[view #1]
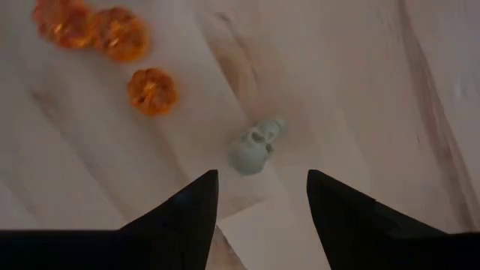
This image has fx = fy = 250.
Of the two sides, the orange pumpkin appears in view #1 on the left.
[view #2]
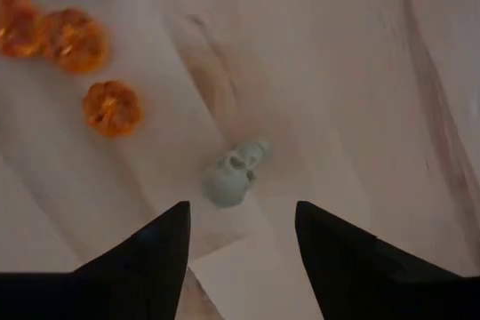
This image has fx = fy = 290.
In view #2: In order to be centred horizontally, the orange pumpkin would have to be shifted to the right.
